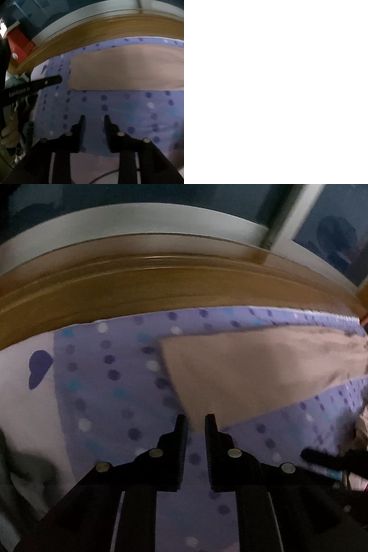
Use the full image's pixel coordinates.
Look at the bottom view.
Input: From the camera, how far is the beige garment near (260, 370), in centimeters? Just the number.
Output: 20.1
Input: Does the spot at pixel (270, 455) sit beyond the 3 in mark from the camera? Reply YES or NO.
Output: YES.
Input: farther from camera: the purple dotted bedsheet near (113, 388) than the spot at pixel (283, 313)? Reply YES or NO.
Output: NO.
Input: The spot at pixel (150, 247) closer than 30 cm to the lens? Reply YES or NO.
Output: YES.
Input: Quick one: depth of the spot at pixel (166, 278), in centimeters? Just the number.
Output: 17.3
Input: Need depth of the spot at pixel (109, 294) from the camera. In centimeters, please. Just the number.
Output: 16.3
